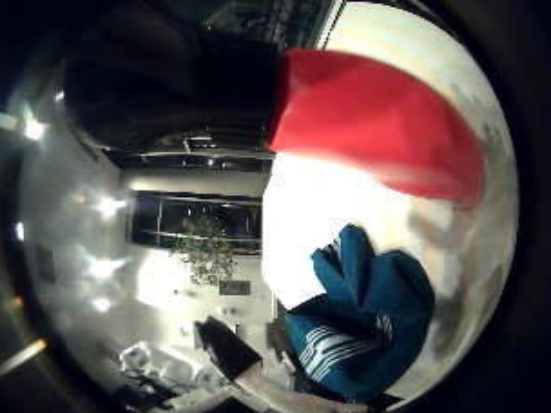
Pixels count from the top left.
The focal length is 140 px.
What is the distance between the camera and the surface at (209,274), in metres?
2.079 m

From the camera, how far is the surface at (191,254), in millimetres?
2088 mm

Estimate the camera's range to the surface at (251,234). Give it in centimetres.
450.6 cm

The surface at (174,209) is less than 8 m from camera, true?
yes

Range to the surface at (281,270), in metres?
0.729 m

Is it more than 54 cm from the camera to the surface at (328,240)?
no

